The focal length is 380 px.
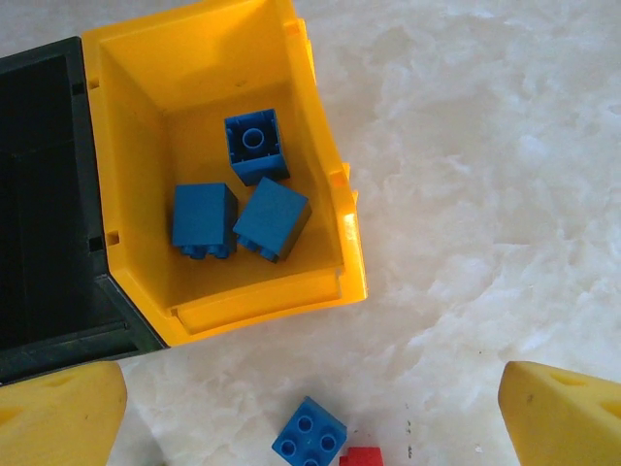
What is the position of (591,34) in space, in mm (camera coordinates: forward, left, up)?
(268, -199, 144)

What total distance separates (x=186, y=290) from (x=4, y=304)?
12.2 centimetres

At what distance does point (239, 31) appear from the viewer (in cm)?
22.5

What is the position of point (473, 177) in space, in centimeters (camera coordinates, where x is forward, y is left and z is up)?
(25.6, -10.9, 4.0)

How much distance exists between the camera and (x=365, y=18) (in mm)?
288

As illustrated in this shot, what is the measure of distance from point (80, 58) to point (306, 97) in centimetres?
13.0

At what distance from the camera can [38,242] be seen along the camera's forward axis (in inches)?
10.68

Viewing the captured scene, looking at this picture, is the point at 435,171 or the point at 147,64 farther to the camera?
the point at 435,171

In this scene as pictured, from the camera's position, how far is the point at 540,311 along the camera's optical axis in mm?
235

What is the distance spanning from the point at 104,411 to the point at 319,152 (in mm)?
139

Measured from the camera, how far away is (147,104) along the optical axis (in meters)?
0.248

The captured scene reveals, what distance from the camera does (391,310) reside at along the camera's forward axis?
244 millimetres

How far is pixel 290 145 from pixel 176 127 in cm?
8.6

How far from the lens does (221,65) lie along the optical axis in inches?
9.80

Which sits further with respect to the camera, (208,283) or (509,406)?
(208,283)

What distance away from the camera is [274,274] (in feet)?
0.822

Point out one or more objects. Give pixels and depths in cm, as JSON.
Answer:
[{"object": "small blue four-stud brick", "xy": [309, 441], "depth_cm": 21.4}, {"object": "smooth yellow-orange open-topped plastic bin", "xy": [194, 58], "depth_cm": 23.7}]
